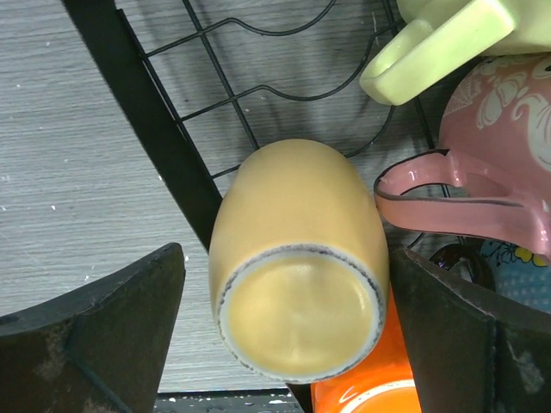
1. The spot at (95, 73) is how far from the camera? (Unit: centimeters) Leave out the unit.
22.3
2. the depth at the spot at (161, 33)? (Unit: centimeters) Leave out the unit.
21.2
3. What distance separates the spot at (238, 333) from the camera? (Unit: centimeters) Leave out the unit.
12.4
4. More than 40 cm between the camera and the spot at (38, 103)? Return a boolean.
False
